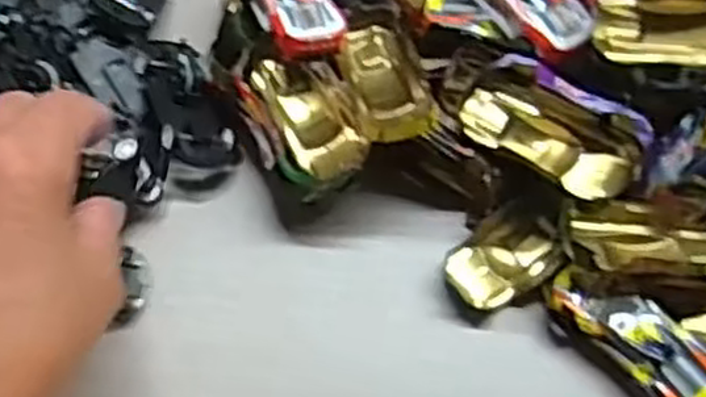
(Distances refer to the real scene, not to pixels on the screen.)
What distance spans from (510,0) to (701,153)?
8.6cm

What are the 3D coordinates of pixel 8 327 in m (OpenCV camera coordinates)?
(-0.096, 0.036, 0.253)

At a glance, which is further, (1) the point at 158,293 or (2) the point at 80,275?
(1) the point at 158,293

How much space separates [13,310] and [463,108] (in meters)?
0.19

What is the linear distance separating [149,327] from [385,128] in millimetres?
113

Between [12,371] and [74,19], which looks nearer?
[12,371]

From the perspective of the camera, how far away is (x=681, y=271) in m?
0.35

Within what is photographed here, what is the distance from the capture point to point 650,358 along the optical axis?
1.115 ft

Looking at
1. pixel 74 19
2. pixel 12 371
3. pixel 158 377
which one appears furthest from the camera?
pixel 74 19

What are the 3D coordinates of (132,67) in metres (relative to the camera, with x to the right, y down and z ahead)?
(-0.091, -0.054, 0.380)

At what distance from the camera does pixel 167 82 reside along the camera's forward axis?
0.37 m

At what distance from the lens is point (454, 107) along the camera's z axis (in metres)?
0.36

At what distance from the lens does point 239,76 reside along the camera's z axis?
0.36 meters

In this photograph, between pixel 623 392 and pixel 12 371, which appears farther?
pixel 623 392

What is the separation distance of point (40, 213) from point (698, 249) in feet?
0.79

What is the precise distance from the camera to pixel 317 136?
365 millimetres

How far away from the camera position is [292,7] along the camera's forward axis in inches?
14.27

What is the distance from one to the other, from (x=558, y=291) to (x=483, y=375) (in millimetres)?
41

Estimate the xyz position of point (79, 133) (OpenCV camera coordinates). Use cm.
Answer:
(-8.6, -2.1, 29.0)

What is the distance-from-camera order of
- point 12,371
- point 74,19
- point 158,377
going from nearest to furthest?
1. point 12,371
2. point 158,377
3. point 74,19

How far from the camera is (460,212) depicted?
0.38 meters

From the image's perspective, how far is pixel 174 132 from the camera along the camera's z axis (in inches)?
14.07

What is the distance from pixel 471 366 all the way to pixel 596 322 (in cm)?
4.6
